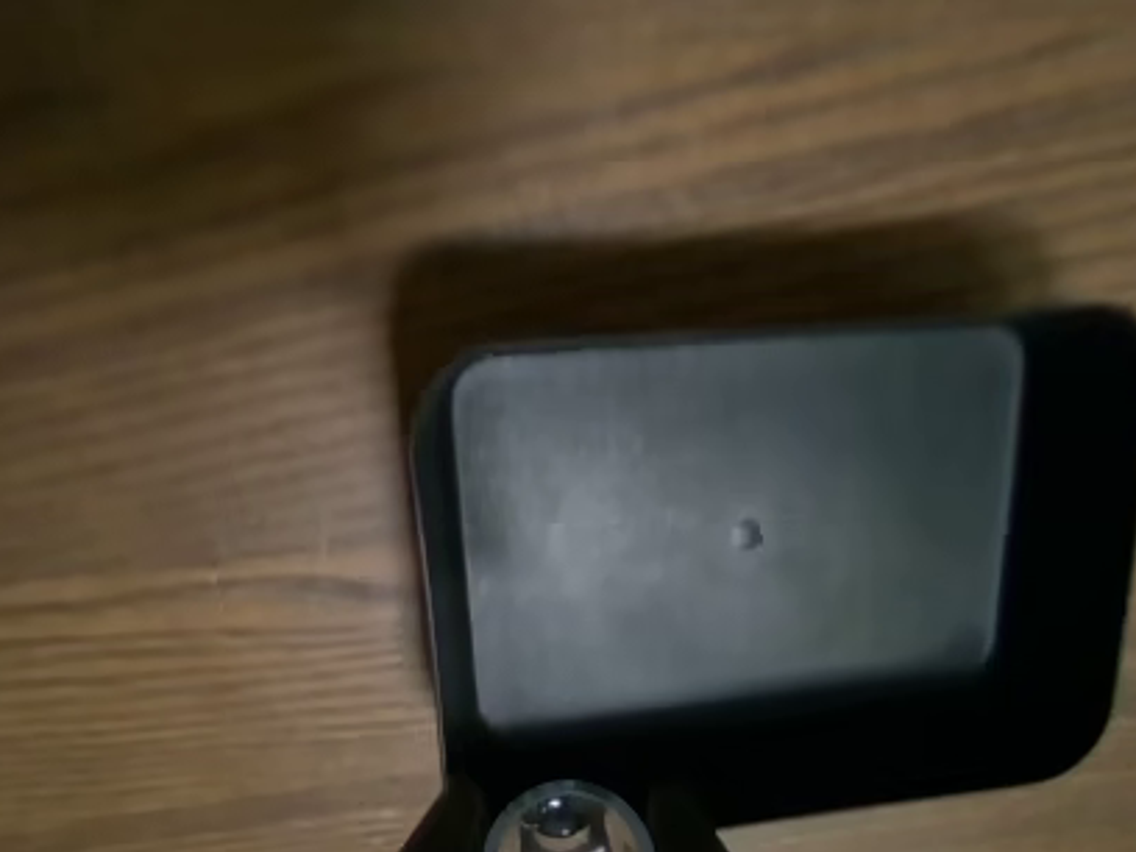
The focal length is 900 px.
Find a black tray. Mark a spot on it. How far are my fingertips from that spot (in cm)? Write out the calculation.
Where the fingertips would meet: at (566, 835), depth ~ 9.7 cm
Black tray: at (778, 530), depth ~ 26.1 cm
Forward = object depth - fingertip depth = 26.1 - 9.7 = 16.4 cm
Right of the fingertips ~ 6.1 cm
Down from the fingertips ~ -2.8 cm
Total distance = sqrt(forward**2 + right**2 + down**2) = sqrt(16.4**2 + 6.1**2 + (-2.8)**2) = 17.7 cm
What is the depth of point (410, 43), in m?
0.21
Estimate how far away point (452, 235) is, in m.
0.23
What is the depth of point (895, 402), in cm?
25.5
